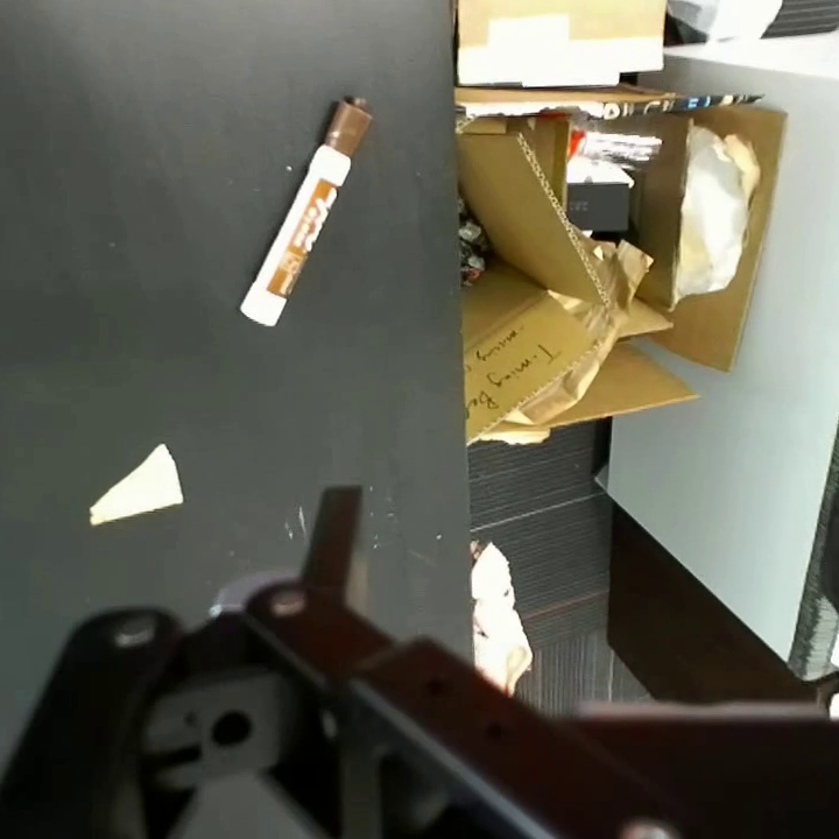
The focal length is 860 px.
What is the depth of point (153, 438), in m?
0.46
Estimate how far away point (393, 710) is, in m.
0.09
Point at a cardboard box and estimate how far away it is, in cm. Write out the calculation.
Position in the image: (707, 316)
Opposite edges: (676, 352), (721, 108)
Size in the image = √((721 − 676)² + (352 − 108)²) = 248 px
Real size ≈ 32.5 cm
Depth = focal length × real size ÷ size in the image = 860 × 32.5 ÷ 248 = 112.7 cm
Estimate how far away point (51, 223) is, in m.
0.40
